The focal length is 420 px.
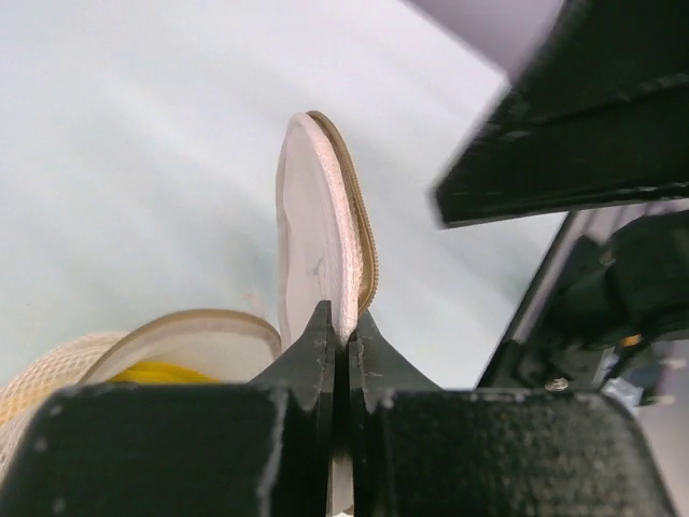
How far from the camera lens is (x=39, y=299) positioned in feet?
0.973

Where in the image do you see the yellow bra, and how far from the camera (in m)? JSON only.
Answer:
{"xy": [162, 373], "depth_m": 0.276}

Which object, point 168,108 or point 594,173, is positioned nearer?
point 594,173

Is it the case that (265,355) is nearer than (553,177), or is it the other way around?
(553,177)

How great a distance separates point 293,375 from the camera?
0.085 meters

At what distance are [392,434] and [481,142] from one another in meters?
0.099

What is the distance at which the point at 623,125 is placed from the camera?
101mm

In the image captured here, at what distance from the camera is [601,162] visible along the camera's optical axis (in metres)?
0.104

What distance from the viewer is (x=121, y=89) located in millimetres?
390

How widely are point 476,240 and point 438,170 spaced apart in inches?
3.42

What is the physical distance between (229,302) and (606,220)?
1.410ft

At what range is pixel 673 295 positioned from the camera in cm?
28.7

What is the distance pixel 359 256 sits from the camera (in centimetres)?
11.6

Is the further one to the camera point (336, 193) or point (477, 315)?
point (477, 315)

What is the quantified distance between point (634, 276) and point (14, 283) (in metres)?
0.451

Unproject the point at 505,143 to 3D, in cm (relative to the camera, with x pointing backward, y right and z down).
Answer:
(-11.2, 4.2, -3.2)

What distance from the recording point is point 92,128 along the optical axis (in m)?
0.365

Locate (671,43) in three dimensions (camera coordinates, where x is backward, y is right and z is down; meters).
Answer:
(-0.093, 0.072, -0.049)
